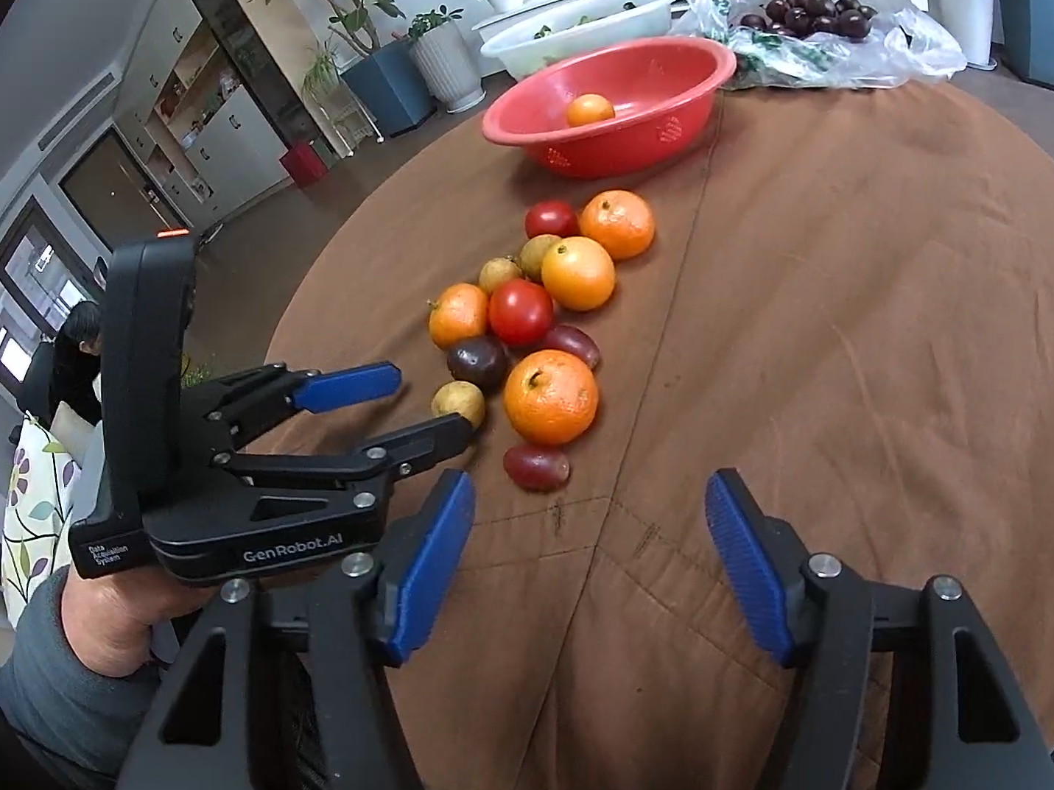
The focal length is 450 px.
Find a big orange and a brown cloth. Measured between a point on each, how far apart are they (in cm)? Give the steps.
Big orange: pixel (550, 393), depth ≈ 17.2 cm
Brown cloth: pixel (878, 310), depth ≈ 17.2 cm
Offset across the image ≈ 14.9 cm
Depth offset = 17.2 - 17.2 = 0.0 cm
Total distance = sqrt(offset across the image^2 + depth offset^2) = sqrt(14.9^2 + 0.0^2) = 14.9 cm
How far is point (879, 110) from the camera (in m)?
0.262
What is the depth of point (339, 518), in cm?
11.2
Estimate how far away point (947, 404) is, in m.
0.137
